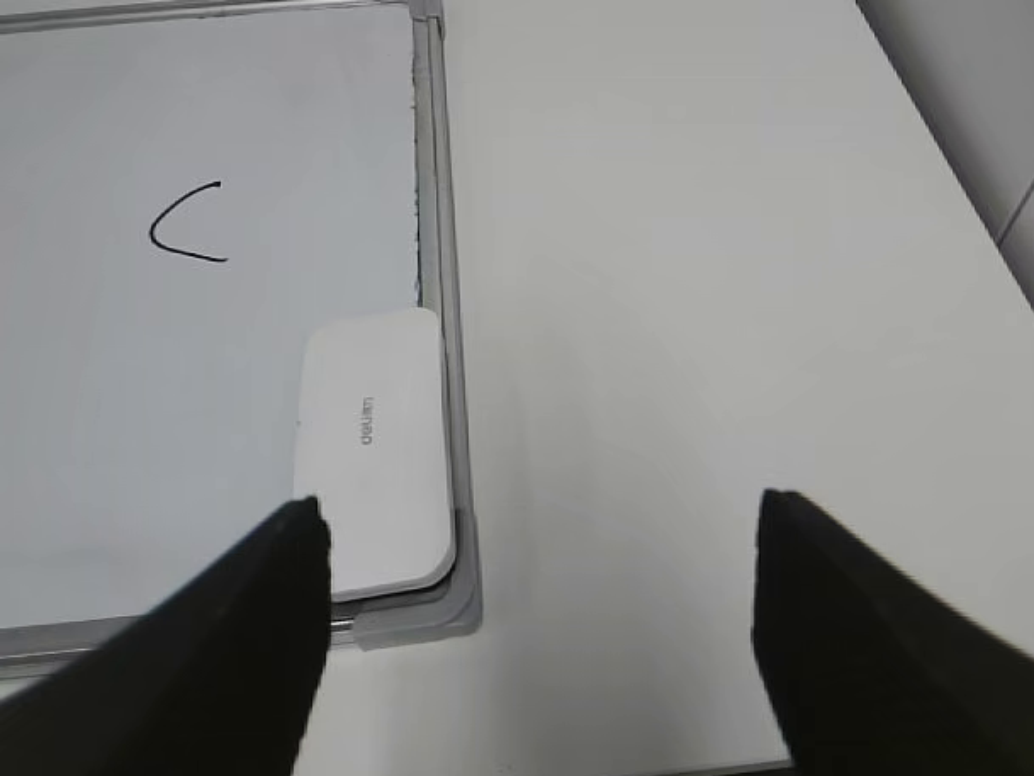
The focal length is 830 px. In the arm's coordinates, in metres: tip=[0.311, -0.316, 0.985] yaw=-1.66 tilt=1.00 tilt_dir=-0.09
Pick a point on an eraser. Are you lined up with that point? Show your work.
Eraser: pixel (376, 449)
Spot straight below the gripper: (535, 768)
Gap right in the image ~ -0.062 m
Gap up in the image ~ 0.114 m
Image right, in the arm's axes = (cos(yaw), sin(yaw)) = (cos(-1.66), sin(-1.66)) = (-0.089, -0.996)
Image up, in the arm's axes = (-sin(yaw), cos(yaw)) = (0.996, -0.089)
Move = gap right * image right + gap up * image up = -0.062 * (-0.089, -0.996) + 0.114 * (0.996, -0.089) = (0.119, 0.052) m
Target = tip + move = (0.311, -0.316) + (0.119, 0.052) = (0.430, -0.264) m
Distance to move = sqrt(0.119**2 + 0.052**2) = 0.130 m
Lined up (within 0.02 m)? 0.130 >= 0.02, so no
